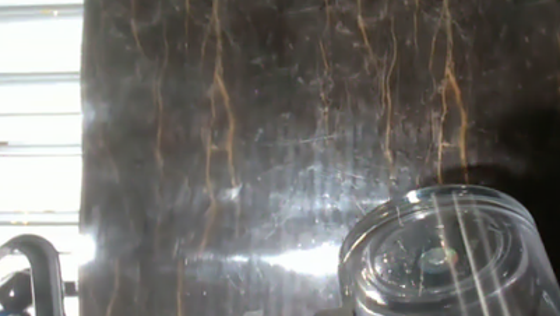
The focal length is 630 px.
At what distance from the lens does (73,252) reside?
42.4 centimetres

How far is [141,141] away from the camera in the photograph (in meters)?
0.420

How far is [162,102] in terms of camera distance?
42.0cm

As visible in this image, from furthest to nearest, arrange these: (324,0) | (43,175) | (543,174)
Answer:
(43,175)
(324,0)
(543,174)

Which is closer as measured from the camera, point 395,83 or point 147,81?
point 395,83

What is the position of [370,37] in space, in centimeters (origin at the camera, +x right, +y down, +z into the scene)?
(5.7, -7.6, 39.7)

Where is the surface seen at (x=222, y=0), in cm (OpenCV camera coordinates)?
(-3.6, -10.1, 41.7)

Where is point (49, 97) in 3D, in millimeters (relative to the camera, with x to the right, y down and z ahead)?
(-149, -39, 436)

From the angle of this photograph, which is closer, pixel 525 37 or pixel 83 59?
pixel 525 37

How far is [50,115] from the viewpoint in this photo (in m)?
0.435

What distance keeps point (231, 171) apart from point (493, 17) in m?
0.191

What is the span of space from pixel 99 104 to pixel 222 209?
0.348 feet

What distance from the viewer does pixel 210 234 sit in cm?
40.8

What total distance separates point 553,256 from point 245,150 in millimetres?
202

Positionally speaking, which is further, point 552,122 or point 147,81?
point 147,81

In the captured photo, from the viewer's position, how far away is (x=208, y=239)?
0.408 meters

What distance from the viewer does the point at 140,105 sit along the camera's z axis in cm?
42.2

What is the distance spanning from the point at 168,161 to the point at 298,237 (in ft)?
0.317

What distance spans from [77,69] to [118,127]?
0.048 metres

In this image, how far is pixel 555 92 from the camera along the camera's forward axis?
0.374 metres

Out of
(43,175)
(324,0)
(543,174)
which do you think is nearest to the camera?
(543,174)

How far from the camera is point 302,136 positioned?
401 millimetres

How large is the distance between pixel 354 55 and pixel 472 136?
90mm
